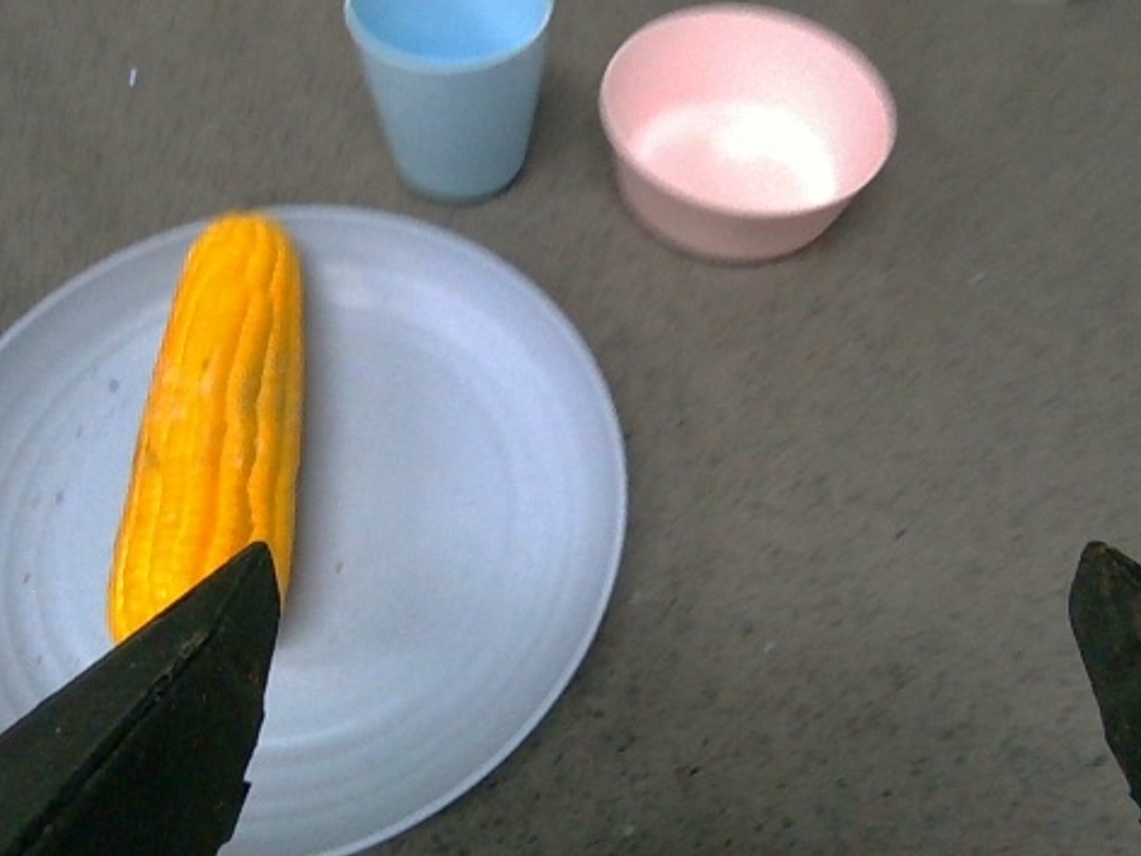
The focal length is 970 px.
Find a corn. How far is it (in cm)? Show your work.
Pixel: (216, 463)
Endpoints: (143, 421), (298, 446)
Size in the image = √((298 − 143)² + (446 − 421)²) = 157 px
True size ≈ 4.6 cm
Depth = focal length × true size / size in the image = 970 × 4.6 / 157 = 28.4 cm
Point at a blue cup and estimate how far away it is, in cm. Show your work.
Pixel: (446, 8)
Endpoints: (359, 50), (537, 80)
Size in the image = √((537 − 359)² + (80 − 50)²) = 181 px
True size ≈ 6.7 cm
Depth = focal length × true size / size in the image = 970 × 6.7 / 181 = 35.9 cm
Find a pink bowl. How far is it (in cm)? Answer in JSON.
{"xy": [748, 117], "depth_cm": 44.1}
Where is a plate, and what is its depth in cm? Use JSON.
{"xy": [462, 492], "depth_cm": 33.1}
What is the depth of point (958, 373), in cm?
37.6
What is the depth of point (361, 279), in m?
0.37
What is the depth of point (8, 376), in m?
0.32
